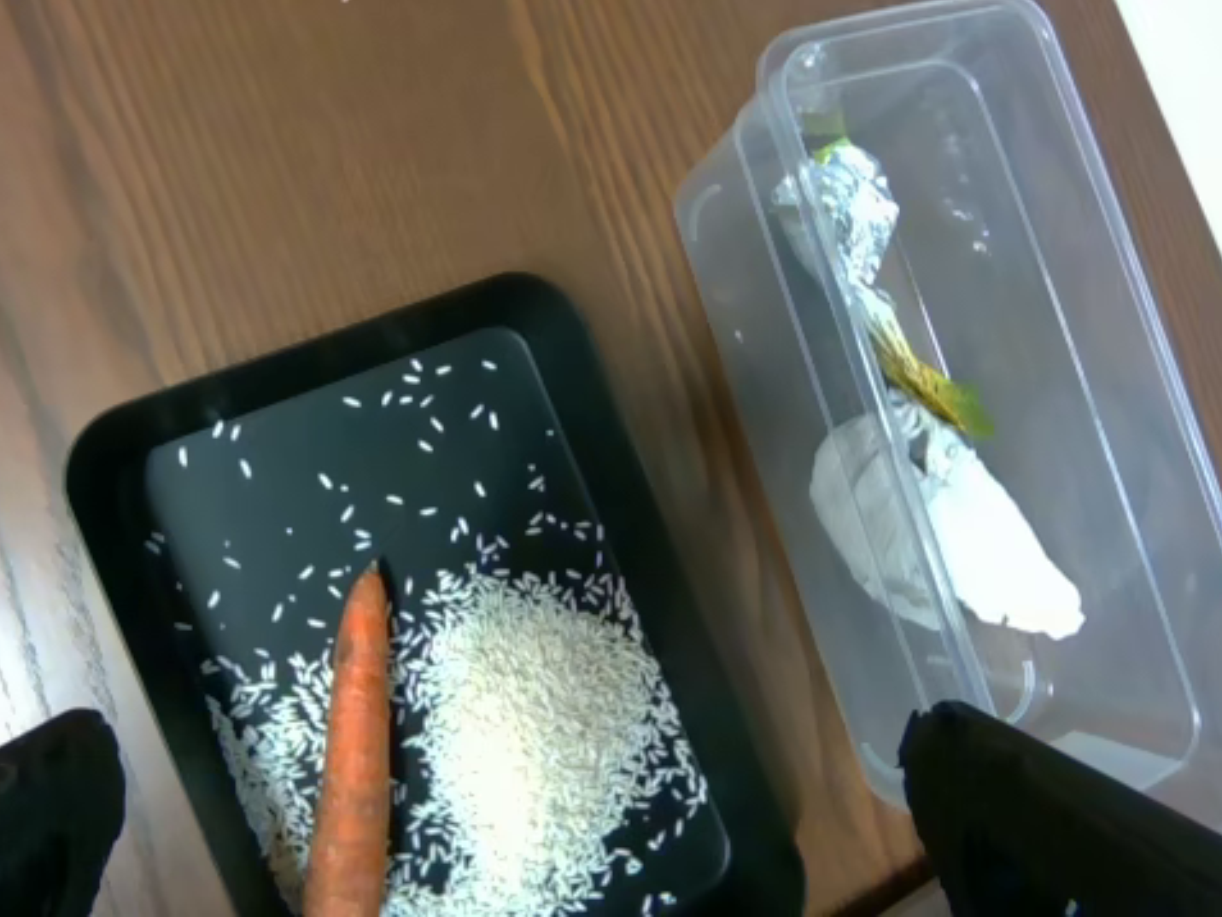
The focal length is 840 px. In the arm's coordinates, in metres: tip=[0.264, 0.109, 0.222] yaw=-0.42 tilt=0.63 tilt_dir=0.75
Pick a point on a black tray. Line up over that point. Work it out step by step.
Black tray: pixel (254, 511)
Where the gripper would land: (335, 615)
Error right in the picture ≈ -0.030 m
Error up in the picture ≈ 0.038 m
Picture right, in the arm's axes = (cos(yaw), sin(yaw)) = (cos(-0.42), sin(-0.42)) = (0.913, -0.408)
Picture up, in the arm's axes = (-sin(yaw), cos(yaw)) = (0.408, 0.913)
Move = error right × picture right + error up × picture up = -0.030 × (0.913, -0.408) + 0.038 × (0.408, 0.913) = (-0.012, 0.047) m
Goal = tip + move = (0.264, 0.109) + (-0.012, 0.047) = (0.252, 0.156) m
Length of the move = √((-0.012)² + 0.047²) = 0.049 m
Lined up to begin with (within 0.02 m)? 0.049 ≥ 0.02, so no
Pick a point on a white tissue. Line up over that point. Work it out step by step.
White tissue: pixel (1010, 585)
Where the gripper would land: (335, 615)
Error right in the picture ≈ 0.271 m
Error up in the picture ≈ 0.011 m
Picture right, in the arm's axes = (cos(yaw), sin(yaw)) = (cos(-0.42), sin(-0.42)) = (0.913, -0.408)
Picture up, in the arm's axes = (-sin(yaw), cos(yaw)) = (0.408, 0.913)
Move = error right × picture right + error up × picture up = 0.271 × (0.913, -0.408) + 0.011 × (0.408, 0.913) = (0.252, -0.101) m
Goal = tip + move = (0.264, 0.109) + (0.252, -0.101) = (0.516, 0.008) m
Length of the move = √(0.252² + (-0.101)²) = 0.271 m
Lined up to begin with (within 0.02 m)? 0.271 ≥ 0.02, so no
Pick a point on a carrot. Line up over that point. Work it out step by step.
Carrot: pixel (352, 826)
Where the gripper would land: (335, 615)
Error right in the picture ≈ 0.006 m
Error up in the picture ≈ -0.071 m
Picture right, in the arm's axes = (cos(yaw), sin(yaw)) = (cos(-0.42), sin(-0.42)) = (0.913, -0.408)
Picture up, in the arm's axes = (-sin(yaw), cos(yaw)) = (0.408, 0.913)
Move = error right × picture right + error up × picture up = 0.006 × (0.913, -0.408) + (-0.071) × (0.408, 0.913) = (-0.023, -0.067) m
Goal = tip + move = (0.264, 0.109) + (-0.023, -0.067) = (0.241, 0.042) m
Length of the move = √((-0.023)² + (-0.067)²) = 0.071 m
Lined up to begin with (within 0.02 m)? 0.071 ≥ 0.02, so no
